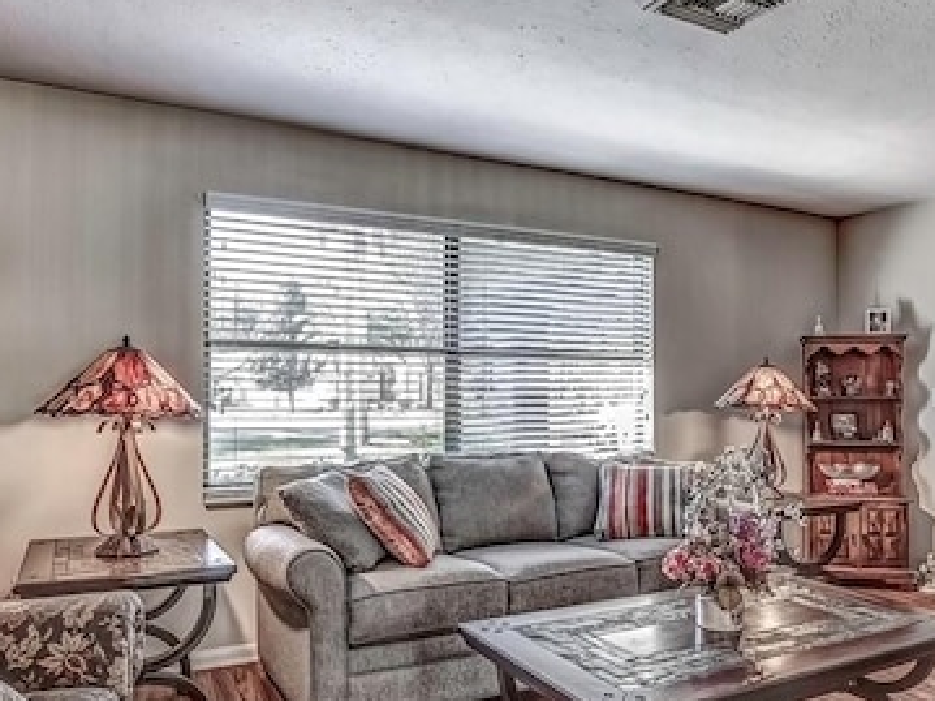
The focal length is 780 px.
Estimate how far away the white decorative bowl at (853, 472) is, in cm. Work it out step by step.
Endpoints: (819, 469), (880, 469)
True span ≈ 39.0 cm
Span in the image = 880 - 819 = 61 px
Depth = focal length * true span / span in the image = 780 * 39.0 / 61 = 498.7 cm
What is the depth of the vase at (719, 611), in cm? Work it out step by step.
Endpoints: (694, 613), (743, 613)
True span ≈ 14.3 cm
Span in the image = 743 - 694 = 49 px
Depth = focal length * true span / span in the image = 780 * 14.3 / 49 = 227.6 cm
